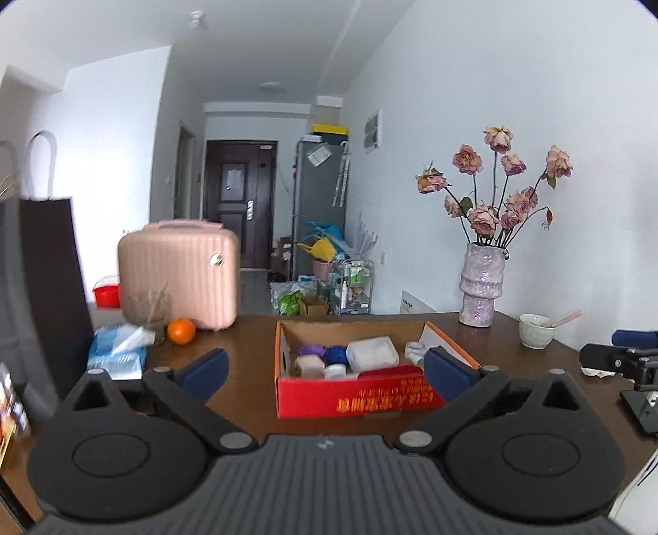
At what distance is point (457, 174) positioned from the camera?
1.276m

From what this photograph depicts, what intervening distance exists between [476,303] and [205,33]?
10.027ft

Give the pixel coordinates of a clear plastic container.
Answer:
(372,353)

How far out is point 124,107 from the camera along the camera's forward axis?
218.9 cm

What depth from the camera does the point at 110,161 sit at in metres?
2.282

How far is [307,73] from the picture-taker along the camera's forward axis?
3.095 metres

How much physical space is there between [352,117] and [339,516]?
140.70 inches

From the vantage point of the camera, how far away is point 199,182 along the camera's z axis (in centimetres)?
444.2

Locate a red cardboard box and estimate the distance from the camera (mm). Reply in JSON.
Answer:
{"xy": [353, 401], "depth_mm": 424}

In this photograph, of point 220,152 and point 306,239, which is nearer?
point 306,239

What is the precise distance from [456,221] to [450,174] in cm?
23.7

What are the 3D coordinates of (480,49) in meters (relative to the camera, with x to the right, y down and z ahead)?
(0.675, -0.988, 0.945)

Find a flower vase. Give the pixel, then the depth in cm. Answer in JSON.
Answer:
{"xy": [481, 283], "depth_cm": 80.1}

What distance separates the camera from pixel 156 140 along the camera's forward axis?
2434mm

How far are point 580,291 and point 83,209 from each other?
3.618 meters

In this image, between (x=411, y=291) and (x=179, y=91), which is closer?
(x=411, y=291)

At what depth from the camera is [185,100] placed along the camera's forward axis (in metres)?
3.076

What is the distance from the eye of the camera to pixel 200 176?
4428mm

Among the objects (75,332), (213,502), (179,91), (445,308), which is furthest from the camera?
(179,91)

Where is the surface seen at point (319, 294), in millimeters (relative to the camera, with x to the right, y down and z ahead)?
(-67, 187, 2916)
